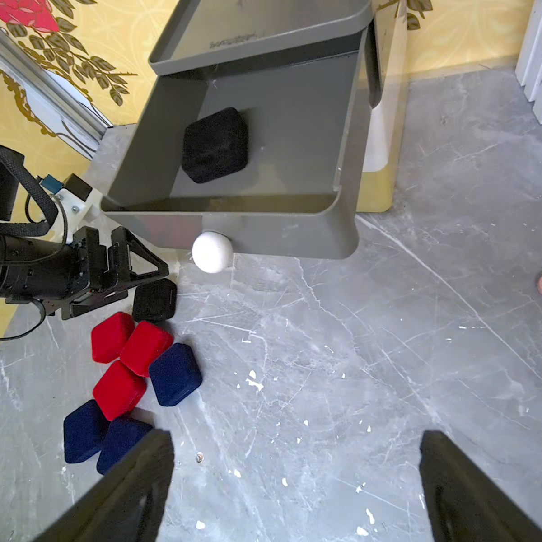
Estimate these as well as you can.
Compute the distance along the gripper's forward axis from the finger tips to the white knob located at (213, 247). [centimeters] Roughly 13.7 cm ahead of the tips.
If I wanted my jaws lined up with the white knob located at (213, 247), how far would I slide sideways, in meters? It's 0.056 m left.
